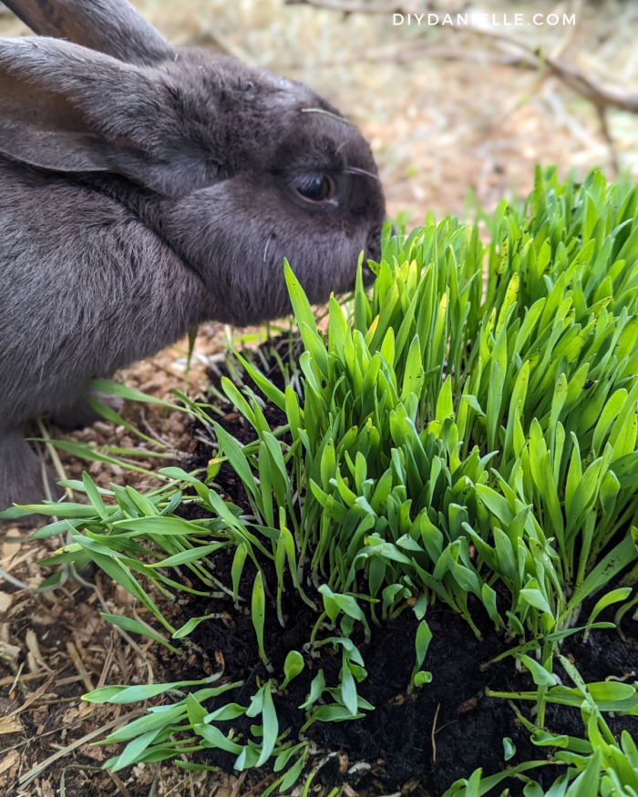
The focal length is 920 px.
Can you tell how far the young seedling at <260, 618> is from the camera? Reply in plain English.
Roughly 32.3 cm.
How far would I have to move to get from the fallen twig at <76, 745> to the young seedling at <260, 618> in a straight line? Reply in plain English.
I'd say 9.6 cm.
